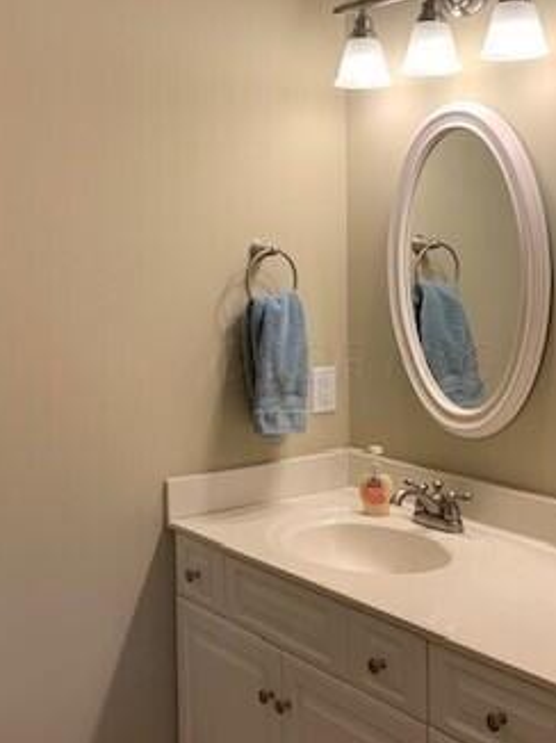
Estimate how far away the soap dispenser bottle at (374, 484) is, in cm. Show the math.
Edges: (376, 445), (376, 516)
Physical size ~ 16.6 cm
Apparent size = 516 - 445 = 71 px
Focal length ~ 1100 px
Distance from the camera = focal length * physical size / apparent size = 1100 * 16.6 / 71 = 257.2 cm
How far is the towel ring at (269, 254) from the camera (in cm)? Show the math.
Edges: (253, 241), (253, 298)
Physical size ~ 13.8 cm
Apparent size = 298 - 241 = 57 px
Distance from the camera = focal length * physical size / apparent size = 1100 * 13.8 / 57 = 266.3 cm
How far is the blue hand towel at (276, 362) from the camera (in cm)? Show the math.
Edges: (273, 291), (283, 435)
Physical size ~ 34.3 cm
Apparent size = sqrt((283 - 273)**2 + (435 - 291)**2) = 144 px
Distance from the camera = focal length * physical size / apparent size = 1100 * 34.3 / 144 = 262.0 cm
